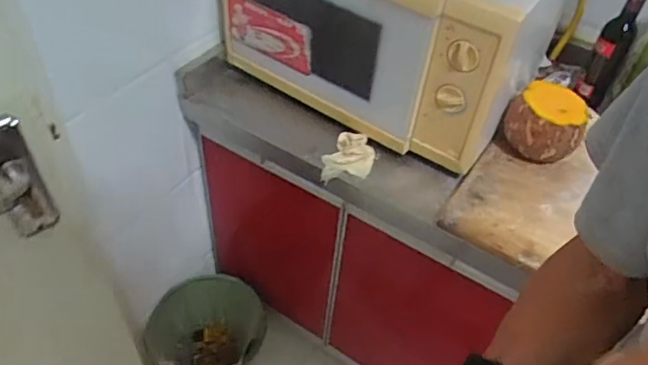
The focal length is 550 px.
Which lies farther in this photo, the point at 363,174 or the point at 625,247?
the point at 363,174

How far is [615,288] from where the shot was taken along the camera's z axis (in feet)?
1.47

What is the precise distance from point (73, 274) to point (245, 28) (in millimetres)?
497

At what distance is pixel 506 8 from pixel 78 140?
0.74m

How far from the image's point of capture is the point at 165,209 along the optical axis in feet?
3.98

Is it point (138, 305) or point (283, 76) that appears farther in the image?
point (138, 305)

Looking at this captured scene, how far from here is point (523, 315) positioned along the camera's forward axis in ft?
1.55

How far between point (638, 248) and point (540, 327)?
0.356 ft

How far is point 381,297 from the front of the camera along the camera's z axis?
1.08 metres

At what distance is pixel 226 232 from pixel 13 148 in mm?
756

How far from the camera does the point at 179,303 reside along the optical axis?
1305 mm

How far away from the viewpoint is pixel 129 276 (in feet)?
4.21

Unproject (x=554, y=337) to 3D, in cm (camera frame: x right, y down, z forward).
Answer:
(19.2, 12.8, 45.3)

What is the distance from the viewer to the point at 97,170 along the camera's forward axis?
105.0 centimetres

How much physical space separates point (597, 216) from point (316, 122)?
0.61 meters

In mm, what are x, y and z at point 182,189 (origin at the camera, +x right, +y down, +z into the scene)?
(-308, 16, 1192)

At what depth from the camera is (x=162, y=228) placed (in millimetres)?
1242

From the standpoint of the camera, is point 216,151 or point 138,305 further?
point 138,305

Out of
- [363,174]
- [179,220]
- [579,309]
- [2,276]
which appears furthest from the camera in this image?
[179,220]

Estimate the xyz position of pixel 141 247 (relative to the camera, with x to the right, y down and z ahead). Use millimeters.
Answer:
(-419, 150, 1251)

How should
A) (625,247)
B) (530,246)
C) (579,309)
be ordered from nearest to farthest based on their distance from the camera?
1. (625,247)
2. (579,309)
3. (530,246)

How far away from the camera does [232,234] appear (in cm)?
129.2

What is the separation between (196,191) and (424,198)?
21.91 inches
